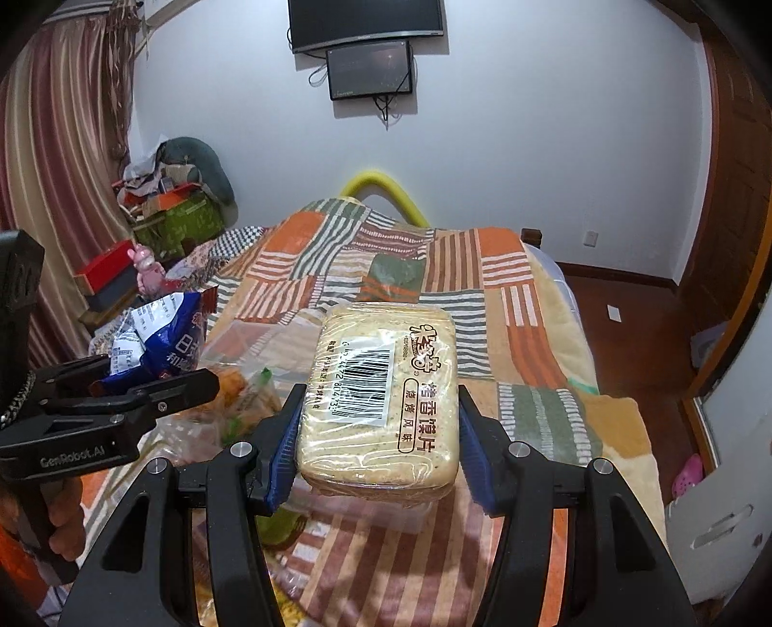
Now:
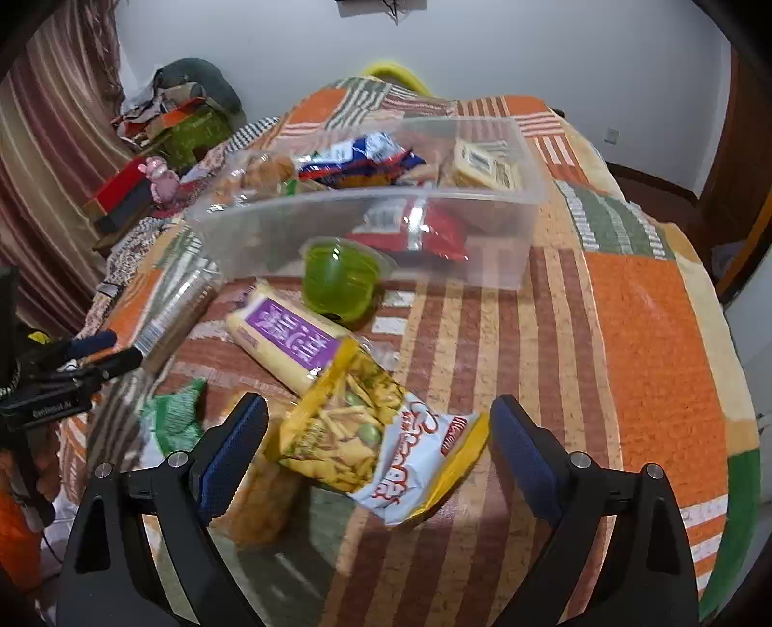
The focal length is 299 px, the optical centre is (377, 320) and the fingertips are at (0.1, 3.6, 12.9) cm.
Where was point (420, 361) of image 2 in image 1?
[324, 587]
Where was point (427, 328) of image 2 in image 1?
[334, 560]
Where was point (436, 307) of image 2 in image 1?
[345, 542]
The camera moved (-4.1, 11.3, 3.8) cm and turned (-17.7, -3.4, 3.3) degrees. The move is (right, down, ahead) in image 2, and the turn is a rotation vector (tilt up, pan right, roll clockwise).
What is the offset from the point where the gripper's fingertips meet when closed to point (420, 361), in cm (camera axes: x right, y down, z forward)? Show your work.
Match in image 1: (324, 587)
Lens distortion: too large to triangulate
Depth ≈ 15.8 cm
Right of the camera = (x − centre x) × depth / focal length = (420 − 377) × 15.8 / 299 = 2.3 cm
Down from the camera = (y − centre y) × depth / focal length = (361 − 320) × 15.8 / 299 = 2.2 cm
From the fingertips = (right, down, depth) − fingertips = (2.3, 2.2, 15.8) − (0.1, 3.6, 12.9) = (2.2, -1.4, 2.9) cm
Is that point where the fingertips would close? no
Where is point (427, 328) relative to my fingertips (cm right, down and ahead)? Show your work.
Match in image 1: (334, 560)
Lens distortion: too large to triangulate
Depth ≈ 17.2 cm
Right of the camera = (x − centre x) × depth / focal length = (427 − 377) × 17.2 / 299 = 2.9 cm
Down from the camera = (y − centre y) × depth / focal length = (328 − 320) × 17.2 / 299 = 0.5 cm
From the fingertips = (right, down, depth) − fingertips = (2.9, 0.5, 17.2) − (0.1, 3.6, 12.9) = (2.8, -3.1, 4.3) cm
Is that point where the fingertips would close? no
